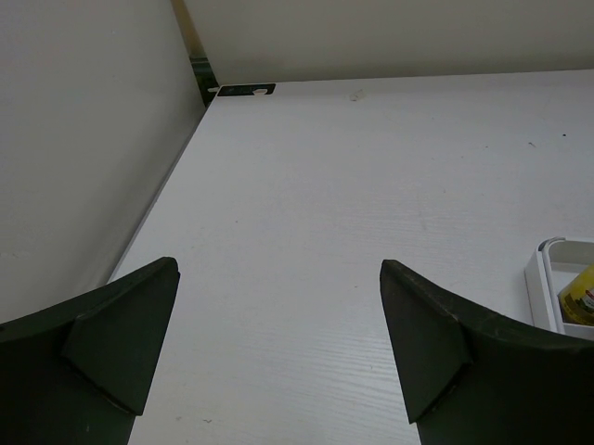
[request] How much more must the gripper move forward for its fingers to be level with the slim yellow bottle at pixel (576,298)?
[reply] That'd be 6.3 cm.
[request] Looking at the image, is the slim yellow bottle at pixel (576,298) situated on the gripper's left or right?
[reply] right
